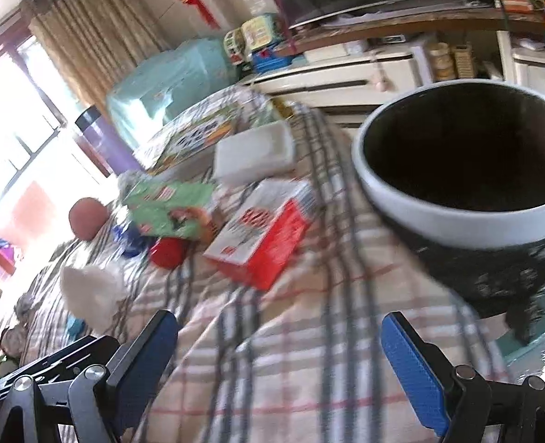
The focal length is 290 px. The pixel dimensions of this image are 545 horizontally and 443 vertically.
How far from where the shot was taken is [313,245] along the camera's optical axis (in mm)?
203

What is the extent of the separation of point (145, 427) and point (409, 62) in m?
1.230

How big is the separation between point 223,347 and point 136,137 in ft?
7.223

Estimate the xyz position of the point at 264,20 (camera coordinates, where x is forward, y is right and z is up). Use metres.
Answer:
(1.303, -0.051, 1.125)

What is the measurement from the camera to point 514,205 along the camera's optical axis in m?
0.228

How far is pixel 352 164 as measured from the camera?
0.250 m

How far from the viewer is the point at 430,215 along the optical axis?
0.457 ft

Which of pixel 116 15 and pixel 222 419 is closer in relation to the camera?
pixel 222 419

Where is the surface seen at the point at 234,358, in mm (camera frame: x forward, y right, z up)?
(169, -25, -89)

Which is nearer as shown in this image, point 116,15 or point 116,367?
point 116,367

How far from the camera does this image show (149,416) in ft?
0.510

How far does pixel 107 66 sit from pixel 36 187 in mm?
1937

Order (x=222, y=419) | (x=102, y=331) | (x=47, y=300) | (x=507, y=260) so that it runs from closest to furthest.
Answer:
1. (x=507, y=260)
2. (x=222, y=419)
3. (x=102, y=331)
4. (x=47, y=300)

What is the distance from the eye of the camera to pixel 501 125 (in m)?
0.209

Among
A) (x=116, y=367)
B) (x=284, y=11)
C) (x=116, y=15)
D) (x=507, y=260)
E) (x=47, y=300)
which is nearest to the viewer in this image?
(x=116, y=367)

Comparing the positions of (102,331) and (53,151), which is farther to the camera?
(53,151)

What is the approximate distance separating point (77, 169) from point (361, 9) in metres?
3.618

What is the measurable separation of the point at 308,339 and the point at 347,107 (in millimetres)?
1333

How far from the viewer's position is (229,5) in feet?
5.063

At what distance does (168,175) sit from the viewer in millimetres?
412

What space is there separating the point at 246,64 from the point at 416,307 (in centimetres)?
184.3

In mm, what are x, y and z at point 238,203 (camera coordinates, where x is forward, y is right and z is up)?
(280, -33, 18)

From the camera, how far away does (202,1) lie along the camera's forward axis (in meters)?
1.501
